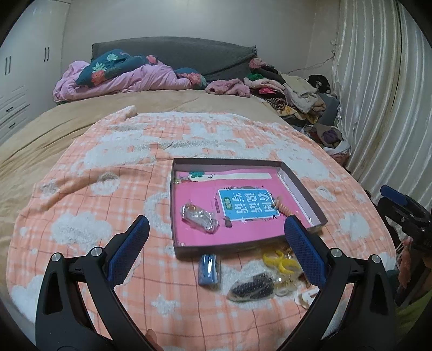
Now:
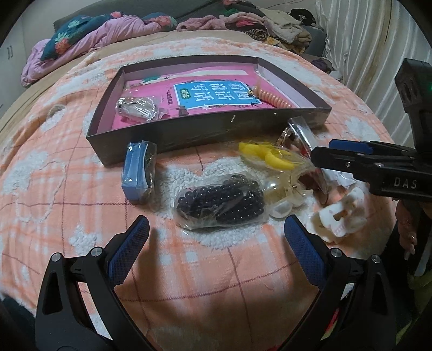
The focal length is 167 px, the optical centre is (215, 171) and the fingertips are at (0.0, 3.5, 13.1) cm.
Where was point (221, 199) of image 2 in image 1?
[254, 288]
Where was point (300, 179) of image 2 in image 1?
[295, 278]
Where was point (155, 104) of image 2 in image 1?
[211, 217]
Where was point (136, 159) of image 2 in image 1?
[210, 266]
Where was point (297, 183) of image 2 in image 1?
[293, 279]
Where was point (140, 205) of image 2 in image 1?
[205, 287]
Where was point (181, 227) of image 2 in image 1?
[229, 299]
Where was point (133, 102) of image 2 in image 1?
[195, 212]
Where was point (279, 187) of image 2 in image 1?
[283, 281]
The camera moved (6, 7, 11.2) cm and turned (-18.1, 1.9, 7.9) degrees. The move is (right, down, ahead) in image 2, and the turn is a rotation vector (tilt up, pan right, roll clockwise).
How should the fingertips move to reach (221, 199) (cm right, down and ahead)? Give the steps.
Same point in image 1: (254, 288)
Lens distortion: too large to triangulate
Depth by eye ~ 11.5 cm
Right of the camera = (x - centre x) * depth / focal length = (221 - 215) * 11.5 / 167 = 0.4 cm
Down from the camera = (y - centre y) * depth / focal length = (199 - 171) * 11.5 / 167 = 1.9 cm
From the fingertips = (right, down, depth) - fingertips = (0.4, 1.9, 11.5) - (0.0, 3.5, 13.1) = (0.4, -1.6, -1.6) cm
Would closing now pinch that exact spot? no
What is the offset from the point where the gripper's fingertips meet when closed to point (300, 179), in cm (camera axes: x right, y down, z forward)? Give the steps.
Same point in image 1: (295, 278)
Lens distortion: too large to triangulate
Depth by eye ~ 14.4 cm
Right of the camera ~ 8.1 cm
Down from the camera ~ 0.8 cm
From the fingertips = (right, down, depth) - fingertips = (8.1, 0.8, 14.4) - (0.0, 3.5, 13.1) = (8.1, -2.7, 1.3) cm
Would closing now pinch that exact spot? no
